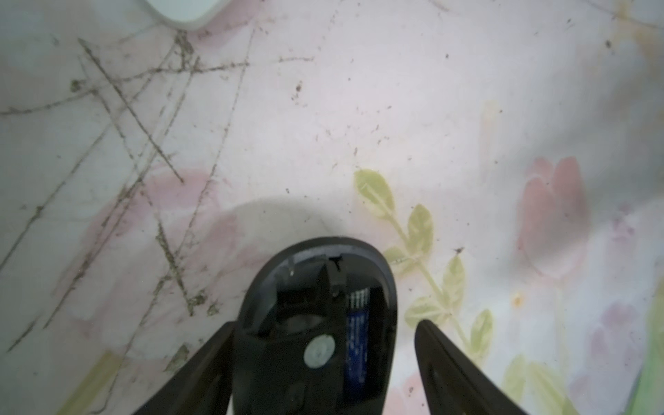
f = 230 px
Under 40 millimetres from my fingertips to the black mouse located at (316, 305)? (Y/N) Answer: Y
